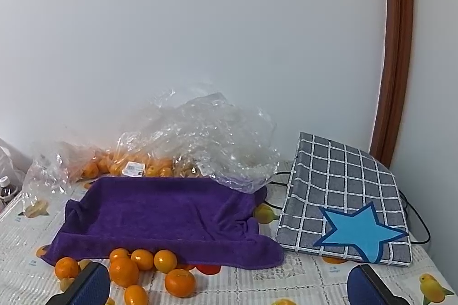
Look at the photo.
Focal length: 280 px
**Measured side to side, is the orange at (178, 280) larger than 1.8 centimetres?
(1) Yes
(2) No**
1

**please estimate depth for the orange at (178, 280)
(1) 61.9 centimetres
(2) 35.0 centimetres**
2

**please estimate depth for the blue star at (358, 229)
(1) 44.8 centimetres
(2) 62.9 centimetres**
1

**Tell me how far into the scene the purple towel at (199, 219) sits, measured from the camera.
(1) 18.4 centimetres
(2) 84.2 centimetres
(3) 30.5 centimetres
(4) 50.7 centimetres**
4

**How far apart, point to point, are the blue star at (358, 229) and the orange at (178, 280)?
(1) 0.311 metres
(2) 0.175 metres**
1

